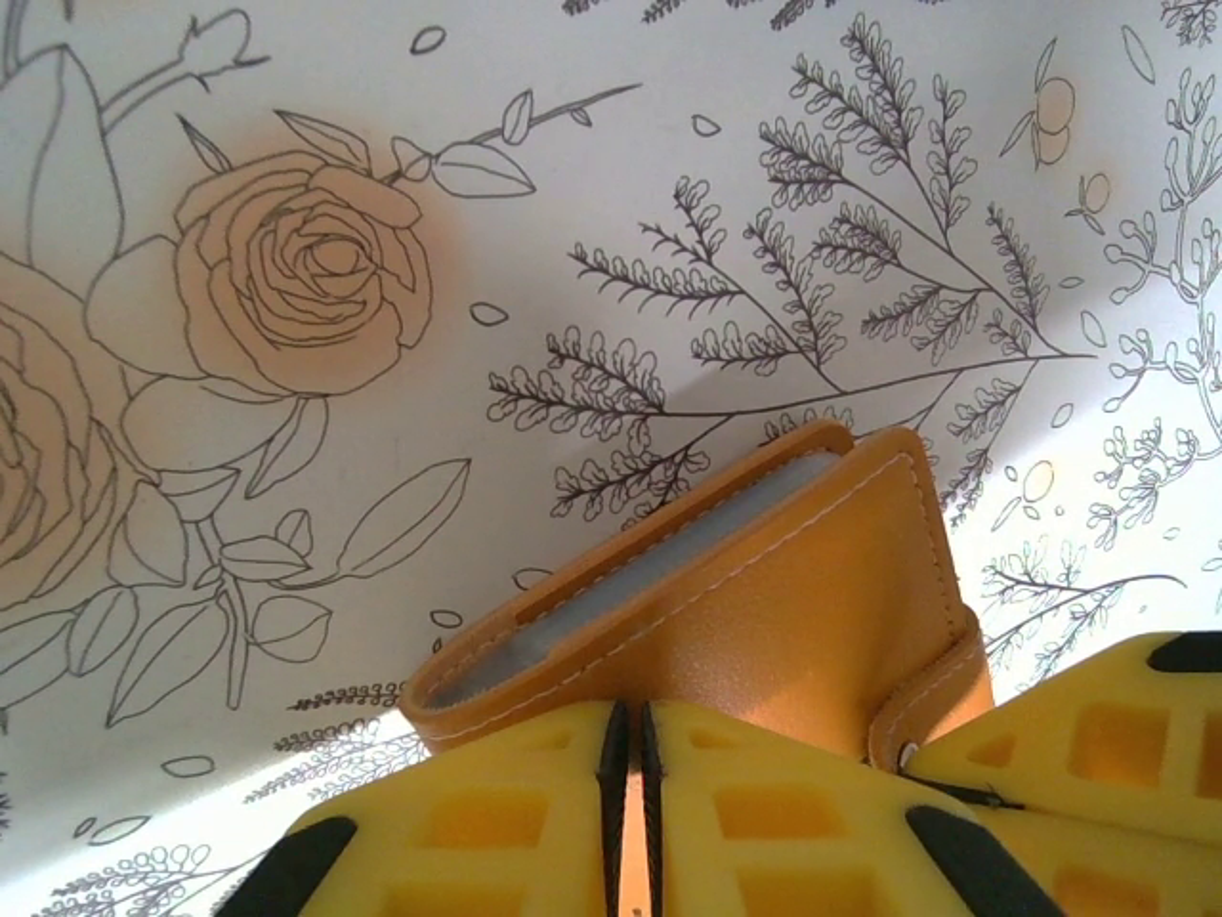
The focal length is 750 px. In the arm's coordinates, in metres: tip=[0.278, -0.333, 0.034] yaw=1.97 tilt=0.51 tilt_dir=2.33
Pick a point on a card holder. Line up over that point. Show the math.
Card holder: pixel (787, 600)
Spot straight below the gripper: (570, 660)
Offset right in the picture ≈ 0.021 m
Offset up in the picture ≈ 0.015 m
Picture right, in the arm's axes = (cos(yaw), sin(yaw)) = (cos(1.97), sin(1.97)) = (-0.389, 0.921)
Picture up, in the arm's axes = (-sin(yaw), cos(yaw)) = (-0.921, -0.389)
Move = offset right × picture right + offset up × picture up = 0.021 × (-0.389, 0.921) + 0.015 × (-0.921, -0.389) = (-0.022, 0.014) m
Target = tip + move = (0.278, -0.333) + (-0.022, 0.014) = (0.256, -0.319) m
Length of the move = √((-0.022)² + 0.014²) = 0.026 m
Lined up before the move (within 0.02 m)? 0.026 ≥ 0.02, so no
